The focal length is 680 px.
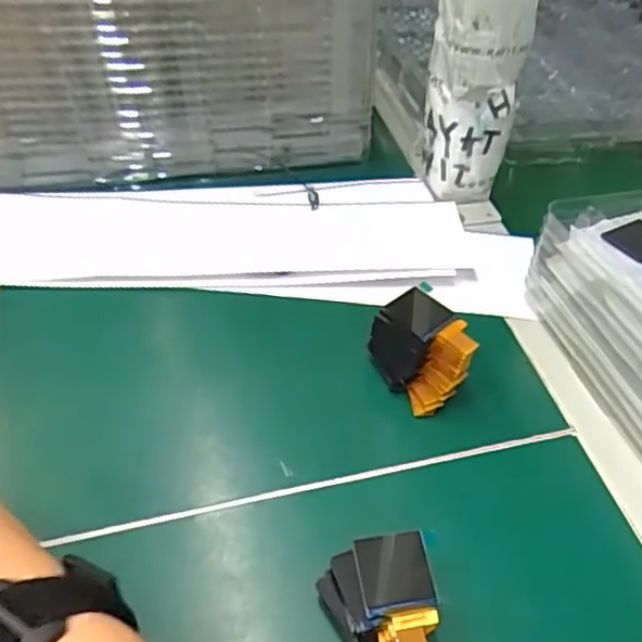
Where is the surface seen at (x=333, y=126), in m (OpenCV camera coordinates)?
(0.012, -0.135, 0.508)

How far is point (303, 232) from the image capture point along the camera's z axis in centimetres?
48.4

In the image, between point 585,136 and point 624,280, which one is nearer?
point 624,280

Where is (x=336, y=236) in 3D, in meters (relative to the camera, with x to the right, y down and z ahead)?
(0.013, -0.056, 0.487)

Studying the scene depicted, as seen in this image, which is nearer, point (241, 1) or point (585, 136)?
point (241, 1)

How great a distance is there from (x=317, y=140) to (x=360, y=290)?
140 mm

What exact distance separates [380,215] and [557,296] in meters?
0.15

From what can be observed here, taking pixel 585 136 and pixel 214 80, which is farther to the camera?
pixel 585 136

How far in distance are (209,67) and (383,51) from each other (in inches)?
8.92

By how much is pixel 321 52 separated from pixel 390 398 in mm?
242

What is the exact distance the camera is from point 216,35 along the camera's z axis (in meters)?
0.45

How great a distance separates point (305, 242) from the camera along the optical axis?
0.48m

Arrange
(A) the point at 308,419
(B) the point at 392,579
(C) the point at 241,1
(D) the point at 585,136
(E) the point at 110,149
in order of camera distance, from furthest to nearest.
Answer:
(D) the point at 585,136
(E) the point at 110,149
(C) the point at 241,1
(A) the point at 308,419
(B) the point at 392,579

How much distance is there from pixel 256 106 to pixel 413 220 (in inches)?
5.12

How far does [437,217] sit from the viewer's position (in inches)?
19.32

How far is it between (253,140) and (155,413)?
0.21m

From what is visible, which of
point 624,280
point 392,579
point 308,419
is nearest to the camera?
point 392,579

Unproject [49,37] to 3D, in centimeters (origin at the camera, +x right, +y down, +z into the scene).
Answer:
(-14.9, -15.6, 43.1)

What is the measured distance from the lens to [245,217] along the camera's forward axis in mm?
483

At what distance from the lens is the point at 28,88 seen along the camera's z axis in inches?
17.94

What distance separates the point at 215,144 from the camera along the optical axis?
0.50 meters

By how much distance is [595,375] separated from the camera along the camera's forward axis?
0.37m

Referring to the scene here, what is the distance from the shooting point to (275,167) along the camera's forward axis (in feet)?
1.71
